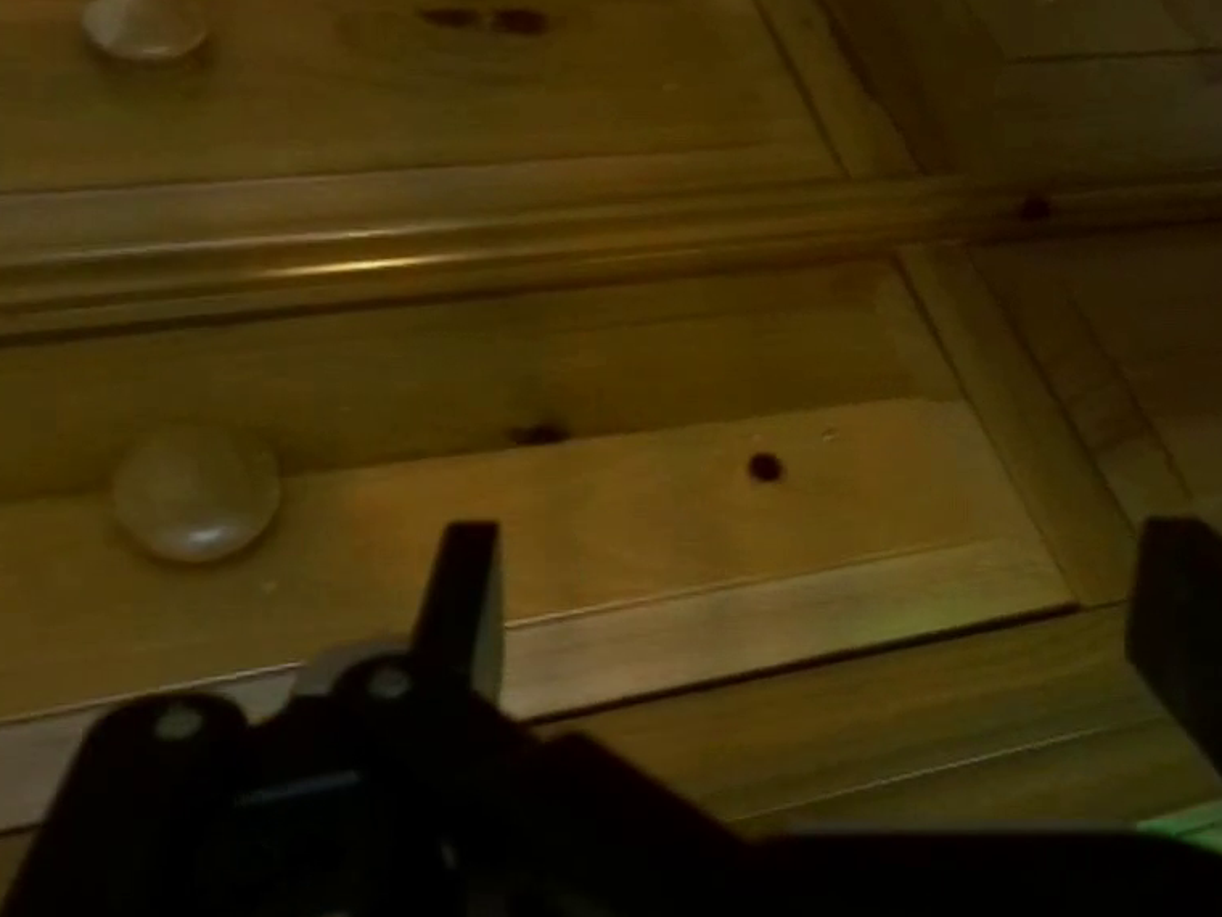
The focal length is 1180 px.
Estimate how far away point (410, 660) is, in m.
0.120
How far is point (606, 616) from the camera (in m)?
0.342
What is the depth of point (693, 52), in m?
0.511
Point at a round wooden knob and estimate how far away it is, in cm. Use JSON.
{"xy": [193, 501], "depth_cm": 32.2}
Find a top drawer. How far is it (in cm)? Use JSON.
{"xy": [613, 505], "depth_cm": 36.5}
